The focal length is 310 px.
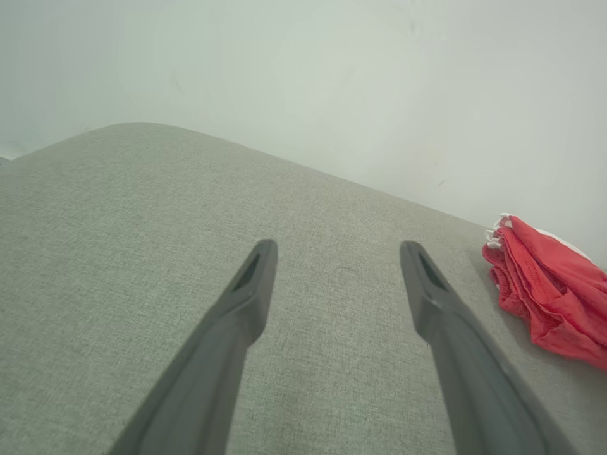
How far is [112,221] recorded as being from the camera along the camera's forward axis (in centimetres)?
26.6

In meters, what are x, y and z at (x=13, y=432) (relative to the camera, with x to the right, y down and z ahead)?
(-0.142, 0.101, 0.145)

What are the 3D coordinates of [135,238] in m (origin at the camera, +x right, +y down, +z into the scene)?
(-0.137, 0.009, 0.256)

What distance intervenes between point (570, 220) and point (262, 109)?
0.73 meters

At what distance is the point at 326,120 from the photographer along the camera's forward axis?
622 millimetres

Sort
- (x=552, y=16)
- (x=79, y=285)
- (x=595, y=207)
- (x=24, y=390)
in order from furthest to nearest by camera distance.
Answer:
1. (x=595, y=207)
2. (x=552, y=16)
3. (x=79, y=285)
4. (x=24, y=390)

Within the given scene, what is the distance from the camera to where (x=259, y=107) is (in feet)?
2.06

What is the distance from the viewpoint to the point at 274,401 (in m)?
0.18

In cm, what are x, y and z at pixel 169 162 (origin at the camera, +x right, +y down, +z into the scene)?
(-15.8, -7.7, 37.2)

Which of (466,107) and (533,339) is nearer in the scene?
(533,339)

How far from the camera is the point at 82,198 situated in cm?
28.5

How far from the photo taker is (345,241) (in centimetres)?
31.6

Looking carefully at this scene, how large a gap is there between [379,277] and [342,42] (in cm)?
46.6

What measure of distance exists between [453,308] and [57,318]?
22.7cm

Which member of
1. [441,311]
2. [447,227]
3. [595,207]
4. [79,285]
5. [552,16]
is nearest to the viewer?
[441,311]

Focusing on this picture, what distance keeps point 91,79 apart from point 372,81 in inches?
22.23

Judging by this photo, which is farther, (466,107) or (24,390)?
(466,107)

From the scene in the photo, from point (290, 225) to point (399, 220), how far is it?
15.8 cm

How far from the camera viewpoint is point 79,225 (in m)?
0.26

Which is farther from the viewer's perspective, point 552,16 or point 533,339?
point 552,16

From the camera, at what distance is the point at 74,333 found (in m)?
0.19

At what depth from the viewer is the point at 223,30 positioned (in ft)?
1.86

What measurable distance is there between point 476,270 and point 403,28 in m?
0.45
